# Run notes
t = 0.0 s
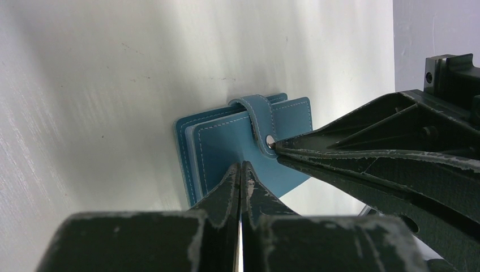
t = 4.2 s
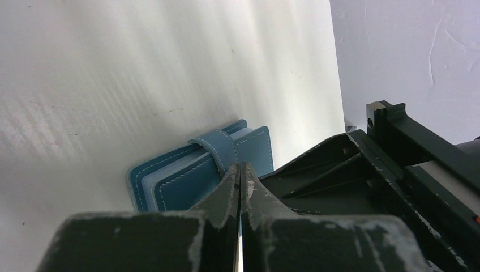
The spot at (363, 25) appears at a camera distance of 0.435 meters.
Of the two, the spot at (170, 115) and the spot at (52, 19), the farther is the spot at (170, 115).
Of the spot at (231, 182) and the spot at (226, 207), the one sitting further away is the spot at (231, 182).
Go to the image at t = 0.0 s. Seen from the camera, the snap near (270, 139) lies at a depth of 0.159 meters.
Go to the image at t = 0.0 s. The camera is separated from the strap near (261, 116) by 0.157 meters.
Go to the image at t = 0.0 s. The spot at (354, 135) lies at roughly 0.132 meters from the camera.
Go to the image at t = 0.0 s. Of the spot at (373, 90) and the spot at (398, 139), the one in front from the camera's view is the spot at (398, 139).
